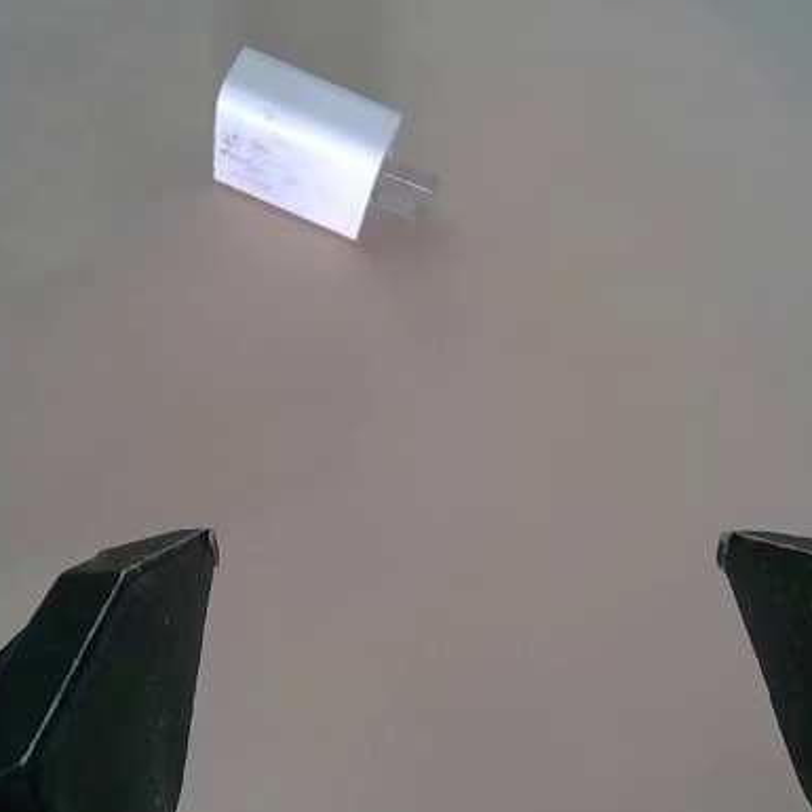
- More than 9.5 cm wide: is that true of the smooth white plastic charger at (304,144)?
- no
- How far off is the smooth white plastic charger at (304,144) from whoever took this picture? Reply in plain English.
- About 21.9 cm.
